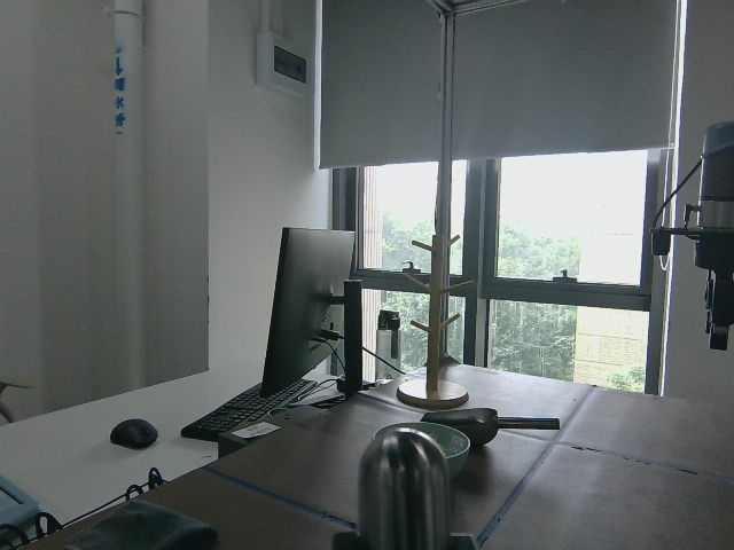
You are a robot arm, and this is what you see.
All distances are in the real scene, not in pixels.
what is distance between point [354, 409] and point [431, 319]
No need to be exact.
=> Around 265 mm.
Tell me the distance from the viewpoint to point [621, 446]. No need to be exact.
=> About 881 mm from the camera.
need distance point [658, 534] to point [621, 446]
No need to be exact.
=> I'd say 277 mm.
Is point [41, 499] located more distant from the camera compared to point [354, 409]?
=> no
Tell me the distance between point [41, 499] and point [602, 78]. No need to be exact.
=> About 2462 mm.
